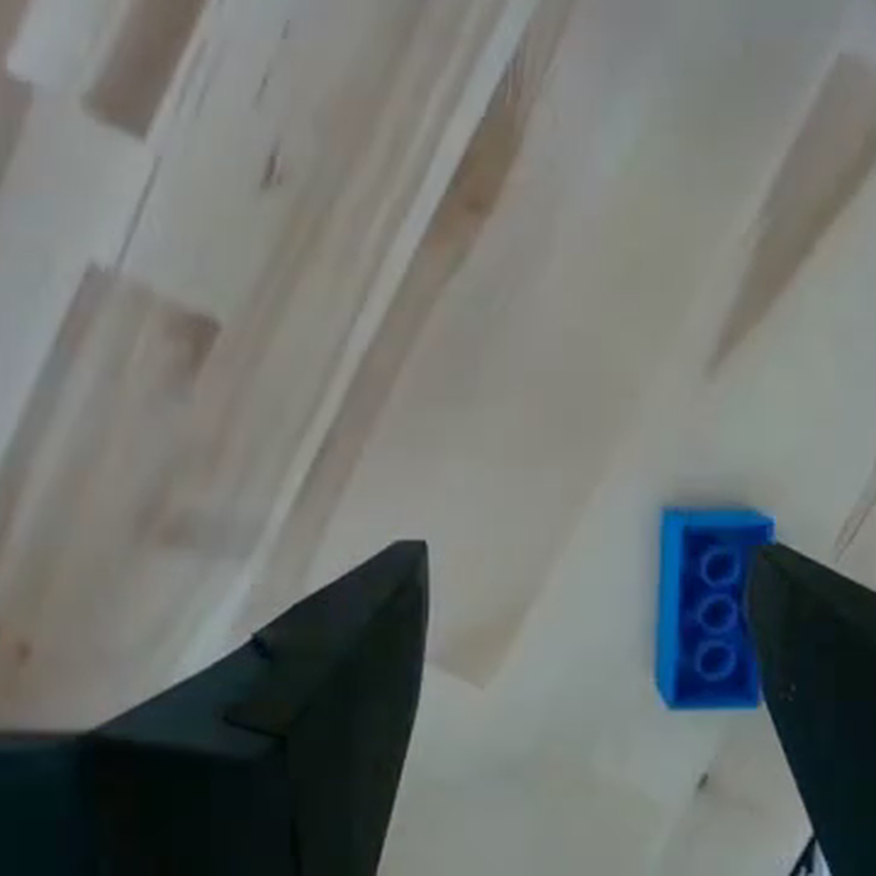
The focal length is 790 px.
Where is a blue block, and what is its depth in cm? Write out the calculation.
Pixel: (709, 680)
Endpoints: (710, 708), (718, 508)
Size in the image = sqrt((718 - 710)**2 + (708 - 508)**2) = 200 px
Actual size ~ 6.9 cm
Depth = focal length * actual size / size in the image = 790 * 6.9 / 200 = 27.3 cm
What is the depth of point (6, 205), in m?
0.24
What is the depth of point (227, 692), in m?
0.06
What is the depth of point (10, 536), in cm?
25.2
